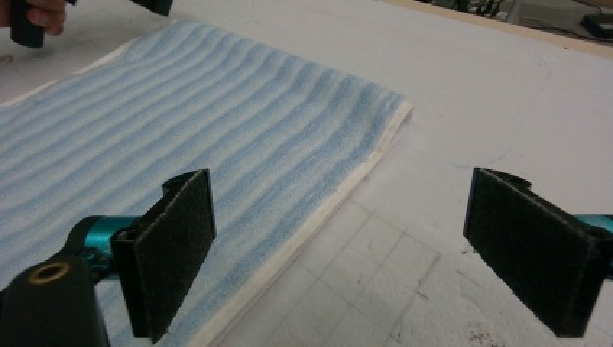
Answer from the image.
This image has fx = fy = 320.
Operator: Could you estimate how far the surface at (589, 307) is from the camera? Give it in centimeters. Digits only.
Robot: 6.3
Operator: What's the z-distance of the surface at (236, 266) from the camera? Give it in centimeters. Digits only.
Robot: 15.6
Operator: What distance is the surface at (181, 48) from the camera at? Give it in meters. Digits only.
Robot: 0.309
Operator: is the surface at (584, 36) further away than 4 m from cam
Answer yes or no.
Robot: no
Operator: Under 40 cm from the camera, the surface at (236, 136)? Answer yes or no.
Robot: yes
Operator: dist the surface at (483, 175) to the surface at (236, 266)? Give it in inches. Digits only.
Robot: 4.6
